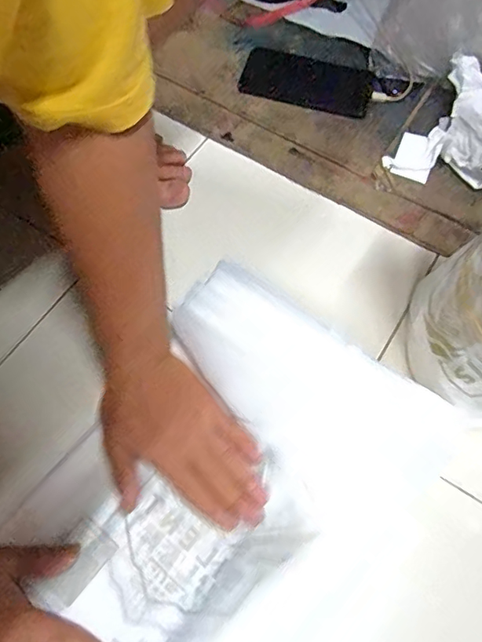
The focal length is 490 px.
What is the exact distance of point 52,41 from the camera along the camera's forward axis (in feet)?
0.76

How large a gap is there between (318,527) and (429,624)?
167 mm

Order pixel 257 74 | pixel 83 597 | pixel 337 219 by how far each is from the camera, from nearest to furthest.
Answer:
pixel 83 597, pixel 337 219, pixel 257 74

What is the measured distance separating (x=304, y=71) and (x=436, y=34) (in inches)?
6.25

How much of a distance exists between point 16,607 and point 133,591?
86 millimetres

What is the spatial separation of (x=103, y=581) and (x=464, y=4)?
65.9 centimetres

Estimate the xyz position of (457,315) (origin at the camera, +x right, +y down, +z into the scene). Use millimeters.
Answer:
(162, -4, 366)

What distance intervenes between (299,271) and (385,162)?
0.16 meters

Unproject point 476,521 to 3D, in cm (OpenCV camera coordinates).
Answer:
(20.9, 17.7, 43.2)

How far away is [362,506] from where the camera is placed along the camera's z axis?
1.378 ft

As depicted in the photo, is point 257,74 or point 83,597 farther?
point 257,74

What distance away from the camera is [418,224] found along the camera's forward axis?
53.7cm

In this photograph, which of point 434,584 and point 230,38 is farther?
point 230,38

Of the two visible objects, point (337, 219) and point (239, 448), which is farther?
point (337, 219)

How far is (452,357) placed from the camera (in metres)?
0.39

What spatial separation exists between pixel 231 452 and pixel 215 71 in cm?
47.8

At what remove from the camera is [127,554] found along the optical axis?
0.39 metres

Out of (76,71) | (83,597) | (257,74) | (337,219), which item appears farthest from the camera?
(257,74)

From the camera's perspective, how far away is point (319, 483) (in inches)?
15.61

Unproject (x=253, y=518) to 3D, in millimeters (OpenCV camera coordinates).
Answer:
(11, 161, 399)

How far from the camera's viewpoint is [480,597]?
434 mm

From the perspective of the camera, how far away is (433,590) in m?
0.45

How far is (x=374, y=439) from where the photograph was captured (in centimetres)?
40.1
